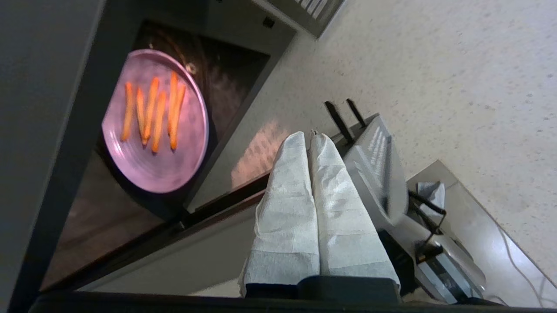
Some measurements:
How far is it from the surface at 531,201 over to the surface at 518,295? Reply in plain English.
It comes to 12.9 cm.
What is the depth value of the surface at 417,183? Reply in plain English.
36.9 cm or so.
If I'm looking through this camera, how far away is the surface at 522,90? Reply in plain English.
Around 30.4 cm.
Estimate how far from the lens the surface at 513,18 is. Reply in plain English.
It's about 29.3 cm away.
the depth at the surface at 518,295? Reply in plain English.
The depth is 36.0 cm.
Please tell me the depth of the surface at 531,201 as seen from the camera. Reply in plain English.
Looks like 33.2 cm.
